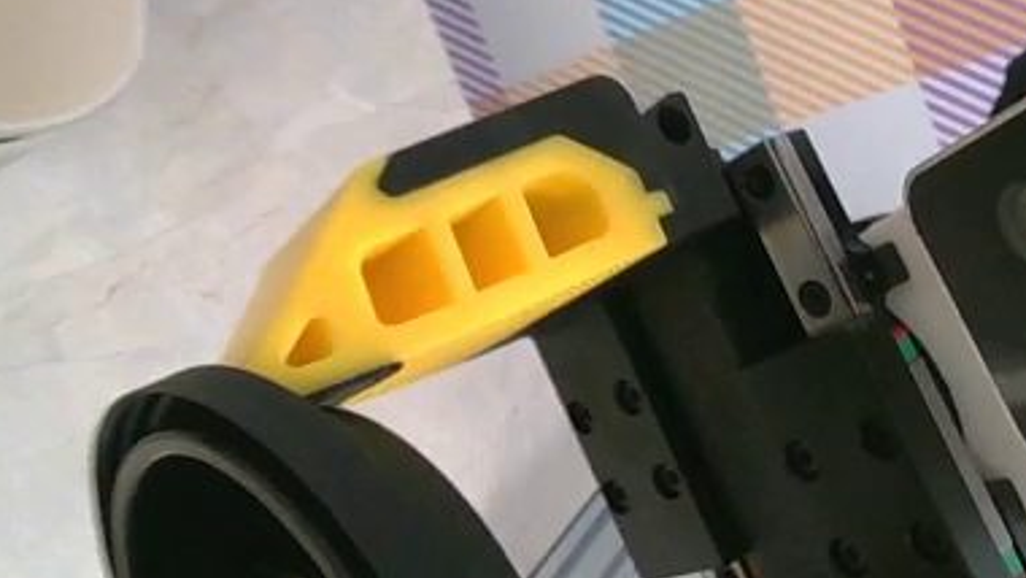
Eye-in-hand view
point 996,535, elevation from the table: 329 mm
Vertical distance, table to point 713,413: 290 mm
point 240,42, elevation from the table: 0 mm
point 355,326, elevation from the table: 275 mm
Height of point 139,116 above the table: 0 mm
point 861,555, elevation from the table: 310 mm
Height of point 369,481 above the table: 291 mm
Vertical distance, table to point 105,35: 170 mm
